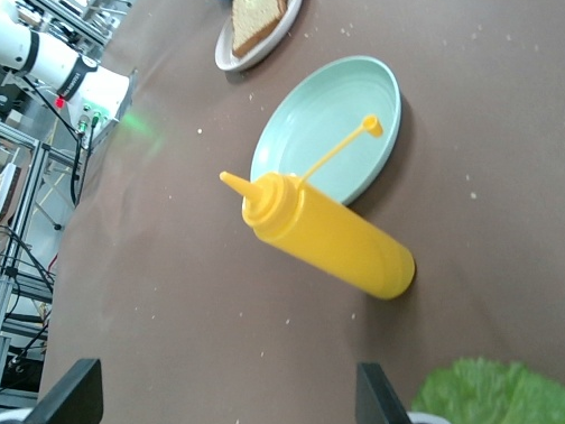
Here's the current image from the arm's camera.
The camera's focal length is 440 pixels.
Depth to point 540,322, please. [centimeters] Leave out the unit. 27.4
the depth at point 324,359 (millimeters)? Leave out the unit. 374
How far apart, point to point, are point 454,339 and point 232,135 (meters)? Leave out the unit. 0.447
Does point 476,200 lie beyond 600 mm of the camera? no
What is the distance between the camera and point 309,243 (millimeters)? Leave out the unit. 283
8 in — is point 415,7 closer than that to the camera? no
